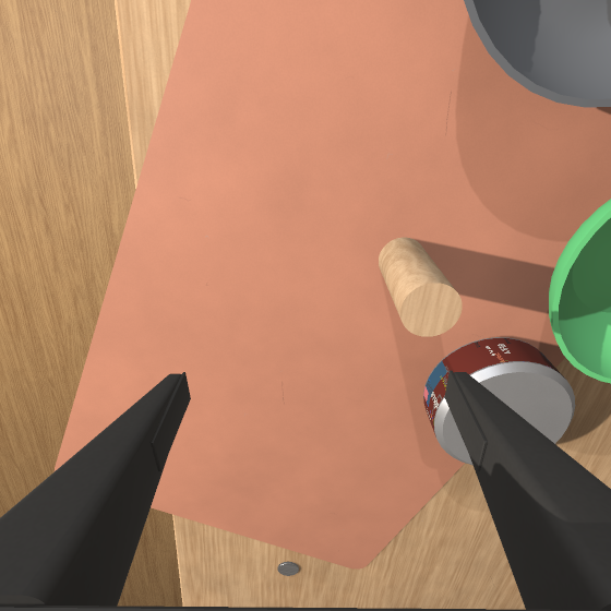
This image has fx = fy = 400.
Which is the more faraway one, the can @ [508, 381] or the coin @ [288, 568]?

coin

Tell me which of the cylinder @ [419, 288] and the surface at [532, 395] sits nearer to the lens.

cylinder @ [419, 288]

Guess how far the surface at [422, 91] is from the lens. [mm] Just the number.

196

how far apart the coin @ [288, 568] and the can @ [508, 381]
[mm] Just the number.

280

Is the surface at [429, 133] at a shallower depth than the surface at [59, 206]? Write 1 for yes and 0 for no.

1

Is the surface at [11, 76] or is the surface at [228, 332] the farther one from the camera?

surface at [11, 76]

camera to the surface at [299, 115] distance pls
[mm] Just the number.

201

